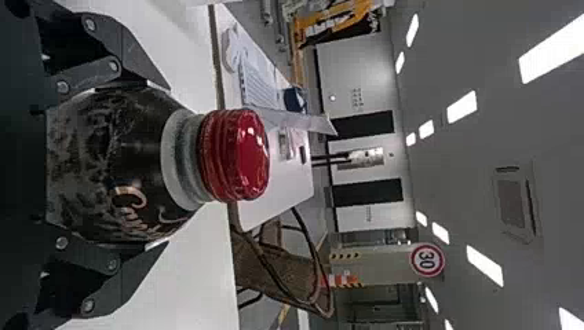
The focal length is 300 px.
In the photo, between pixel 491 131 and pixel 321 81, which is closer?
pixel 491 131

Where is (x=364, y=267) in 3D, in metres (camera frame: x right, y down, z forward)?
(1.111, 1.692, 4.858)

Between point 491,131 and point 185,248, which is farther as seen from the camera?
point 491,131

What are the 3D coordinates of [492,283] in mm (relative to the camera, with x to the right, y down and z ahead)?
(2543, 1561, 3838)

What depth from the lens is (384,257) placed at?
4717 millimetres

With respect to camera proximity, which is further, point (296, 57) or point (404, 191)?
point (404, 191)

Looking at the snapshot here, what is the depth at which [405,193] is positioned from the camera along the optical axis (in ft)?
23.044

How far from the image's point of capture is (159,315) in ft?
0.808

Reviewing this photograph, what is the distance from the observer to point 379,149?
23.290 feet

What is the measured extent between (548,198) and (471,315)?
277.6 centimetres

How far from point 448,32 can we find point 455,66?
55.1 cm

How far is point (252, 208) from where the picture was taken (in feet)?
2.565

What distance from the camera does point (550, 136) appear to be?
2.553 meters

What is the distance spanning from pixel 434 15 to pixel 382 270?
4129mm

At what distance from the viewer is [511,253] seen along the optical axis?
332.5cm

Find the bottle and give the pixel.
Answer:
(234, 156)

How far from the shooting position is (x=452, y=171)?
4726 millimetres

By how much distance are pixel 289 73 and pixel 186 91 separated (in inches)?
186.19
